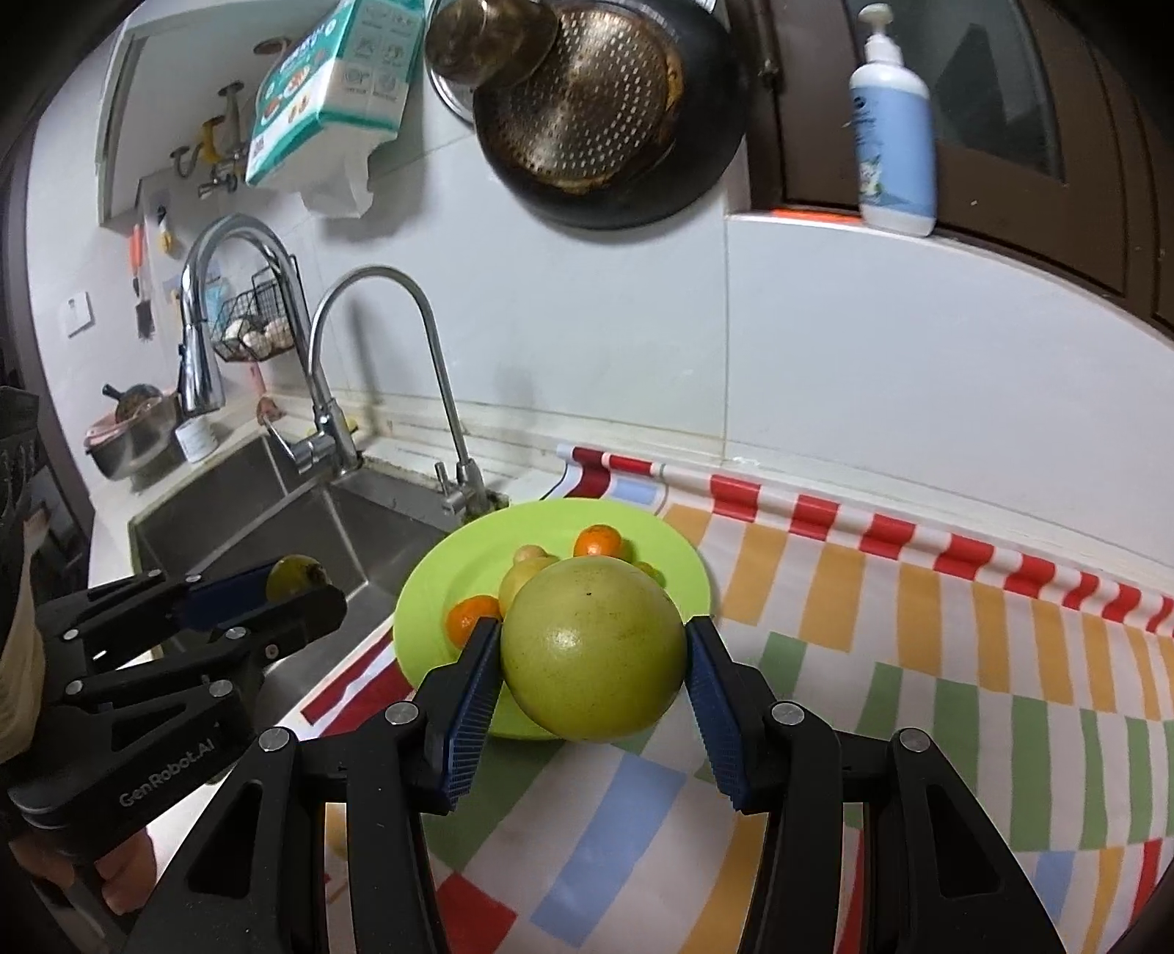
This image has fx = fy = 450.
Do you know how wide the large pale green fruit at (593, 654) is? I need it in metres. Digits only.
0.046
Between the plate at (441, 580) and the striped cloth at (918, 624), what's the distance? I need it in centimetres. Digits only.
35.9
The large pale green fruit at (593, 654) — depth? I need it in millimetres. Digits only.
95
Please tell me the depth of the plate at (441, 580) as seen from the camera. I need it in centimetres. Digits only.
32.8
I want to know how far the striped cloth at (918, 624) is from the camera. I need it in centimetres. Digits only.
25.7
